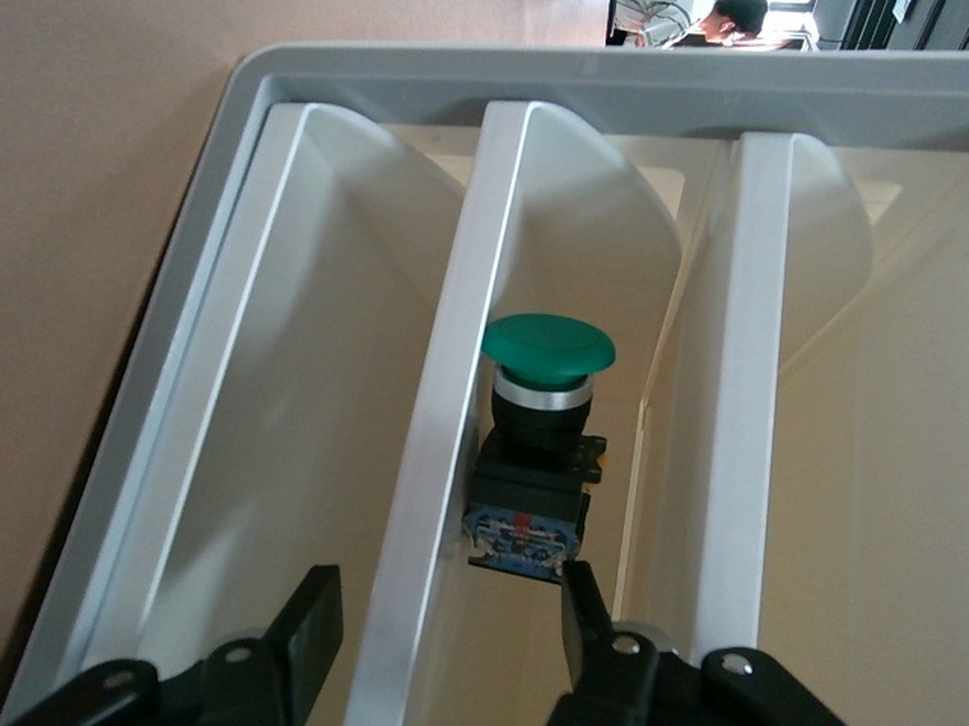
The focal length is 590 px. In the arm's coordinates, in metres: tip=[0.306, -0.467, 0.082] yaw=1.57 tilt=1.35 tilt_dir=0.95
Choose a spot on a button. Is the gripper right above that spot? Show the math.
Button: pixel (535, 456)
Where the gripper would land: (452, 591)
Error right in the image ≈ 0.030 m
Error up in the image ≈ 0.028 m
Image right, in the arm's axes = (cos(yaw), sin(yaw)) = (cos(1.57), sin(1.57)) = (0.001, 1.000)
Image up, in the arm's axes = (-sin(yaw), cos(yaw)) = (-1.000, 0.001)
Move = error right * image right + error up * image up = 0.030 * (0.001, 1.000) + 0.028 * (-1.000, 0.001) = (-0.028, 0.030) m
Goal = tip + move = (0.306, -0.467) + (-0.028, 0.030) = (0.278, -0.437) m
Length of the move = sqrt((-0.028)^2 + 0.030^2) = 0.041 m
Lined up (within 0.02 m)? 0.041 >= 0.02, so no
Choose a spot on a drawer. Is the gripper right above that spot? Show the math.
Drawer: pixel (454, 304)
Where the gripper would land: (452, 591)
Error right in the image ≈ 0.033 m
Error up in the image ≈ 0.074 m
Image right, in the arm's axes = (cos(yaw), sin(yaw)) = (cos(1.57), sin(1.57)) = (0.001, 1.000)
Image up, in the arm's axes = (-sin(yaw), cos(yaw)) = (-1.000, 0.001)
Move = error right * image right + error up * image up = 0.033 * (0.001, 1.000) + 0.074 * (-1.000, 0.001) = (-0.074, 0.033) m
Goal = tip + move = (0.306, -0.467) + (-0.074, 0.033) = (0.232, -0.434) m
Length of the move = sqrt((-0.074)^2 + 0.033^2) = 0.081 m
Lined up (within 0.02 m)? 0.081 >= 0.02, so no
